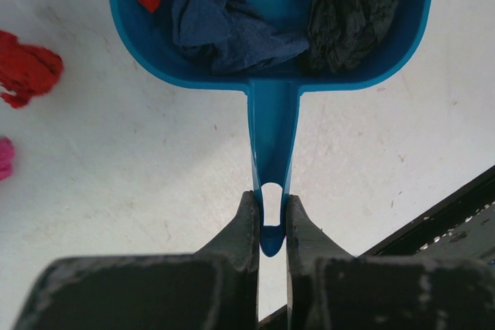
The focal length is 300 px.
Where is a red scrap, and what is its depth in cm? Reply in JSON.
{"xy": [29, 65], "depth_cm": 15.5}
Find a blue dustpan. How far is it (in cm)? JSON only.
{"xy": [274, 87], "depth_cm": 11.6}
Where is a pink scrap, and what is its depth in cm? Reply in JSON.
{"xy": [1, 151], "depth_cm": 18.3}
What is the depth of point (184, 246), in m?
0.227
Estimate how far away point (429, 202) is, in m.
0.252
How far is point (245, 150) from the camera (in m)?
0.213
